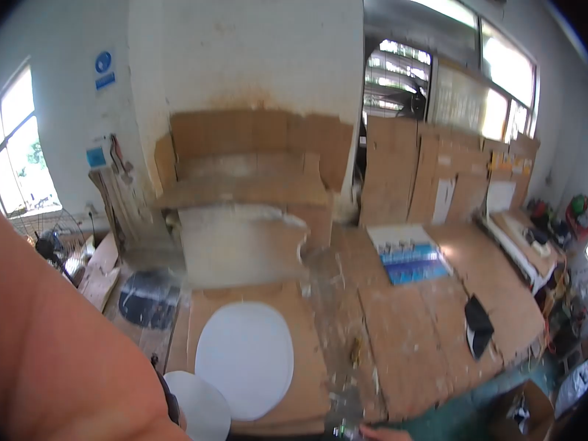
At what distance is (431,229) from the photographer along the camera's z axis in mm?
1489

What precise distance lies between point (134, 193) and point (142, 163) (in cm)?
17.2

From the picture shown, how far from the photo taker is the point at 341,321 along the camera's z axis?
89.4 centimetres

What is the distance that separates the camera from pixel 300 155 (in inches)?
46.08

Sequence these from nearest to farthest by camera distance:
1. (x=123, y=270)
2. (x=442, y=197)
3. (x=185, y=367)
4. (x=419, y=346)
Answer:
(x=185, y=367), (x=419, y=346), (x=123, y=270), (x=442, y=197)

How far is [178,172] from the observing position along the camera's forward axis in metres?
1.17

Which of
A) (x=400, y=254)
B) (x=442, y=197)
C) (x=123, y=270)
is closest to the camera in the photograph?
(x=123, y=270)

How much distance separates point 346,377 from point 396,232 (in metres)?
0.99

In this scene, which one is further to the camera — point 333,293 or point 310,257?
point 310,257

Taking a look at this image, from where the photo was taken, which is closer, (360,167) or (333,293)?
(333,293)

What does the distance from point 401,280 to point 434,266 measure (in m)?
0.28

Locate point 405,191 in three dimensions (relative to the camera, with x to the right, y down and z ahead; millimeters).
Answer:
(729, -194, 1339)

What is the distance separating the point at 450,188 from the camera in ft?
4.45

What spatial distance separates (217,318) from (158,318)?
0.29 meters

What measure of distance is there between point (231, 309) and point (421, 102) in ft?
5.76

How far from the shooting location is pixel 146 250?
40.86 inches

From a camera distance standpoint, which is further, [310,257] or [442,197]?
[442,197]

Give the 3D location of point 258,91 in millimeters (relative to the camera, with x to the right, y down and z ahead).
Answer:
(-176, -668, 1016)

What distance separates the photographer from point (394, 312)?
92.1 cm

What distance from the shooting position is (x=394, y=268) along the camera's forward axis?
115.0 cm

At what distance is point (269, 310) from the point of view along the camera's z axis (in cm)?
87.8

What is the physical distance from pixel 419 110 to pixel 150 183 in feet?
5.82

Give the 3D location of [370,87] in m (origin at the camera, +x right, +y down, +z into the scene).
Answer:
(0.493, -0.842, 1.187)
